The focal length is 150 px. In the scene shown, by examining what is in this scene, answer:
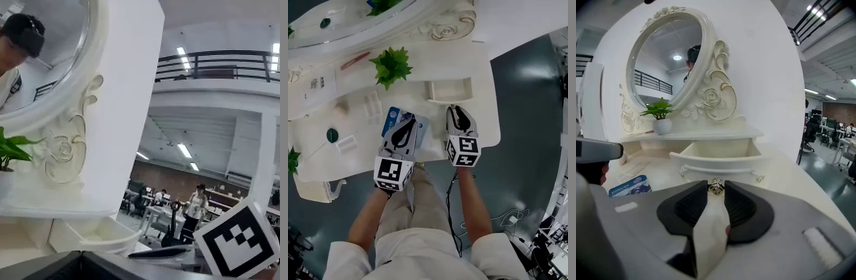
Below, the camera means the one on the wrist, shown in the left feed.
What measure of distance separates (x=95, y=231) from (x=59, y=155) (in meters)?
0.20

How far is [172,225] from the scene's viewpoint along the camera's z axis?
255.3 cm

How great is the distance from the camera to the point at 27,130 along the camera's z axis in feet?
0.75

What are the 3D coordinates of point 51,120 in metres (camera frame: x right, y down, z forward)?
(-0.180, -0.050, 0.280)

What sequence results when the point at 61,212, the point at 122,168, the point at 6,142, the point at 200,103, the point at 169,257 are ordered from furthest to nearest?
1. the point at 200,103
2. the point at 122,168
3. the point at 61,212
4. the point at 169,257
5. the point at 6,142

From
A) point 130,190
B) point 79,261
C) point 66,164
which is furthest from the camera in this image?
point 130,190

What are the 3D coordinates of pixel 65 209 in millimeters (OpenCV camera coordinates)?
(-114, 110, 196)

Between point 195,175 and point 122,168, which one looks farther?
point 195,175

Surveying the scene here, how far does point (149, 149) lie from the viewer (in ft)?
17.09

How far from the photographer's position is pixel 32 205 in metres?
0.15

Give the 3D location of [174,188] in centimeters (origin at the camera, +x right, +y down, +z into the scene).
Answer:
(130.6, 168.0, 541.4)

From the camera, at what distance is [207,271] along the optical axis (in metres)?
0.11

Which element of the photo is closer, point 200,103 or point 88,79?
point 88,79

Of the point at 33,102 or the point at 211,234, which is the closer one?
the point at 211,234

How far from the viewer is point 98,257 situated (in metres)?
0.07

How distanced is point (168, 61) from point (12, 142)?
12.766ft

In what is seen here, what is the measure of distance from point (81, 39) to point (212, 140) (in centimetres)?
437.7

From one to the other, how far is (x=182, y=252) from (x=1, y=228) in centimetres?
31.5

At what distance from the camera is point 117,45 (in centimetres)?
49.3

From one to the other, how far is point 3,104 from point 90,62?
0.24m

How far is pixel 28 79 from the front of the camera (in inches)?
9.80

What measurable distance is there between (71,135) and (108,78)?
22.9 centimetres

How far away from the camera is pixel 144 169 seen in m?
5.75
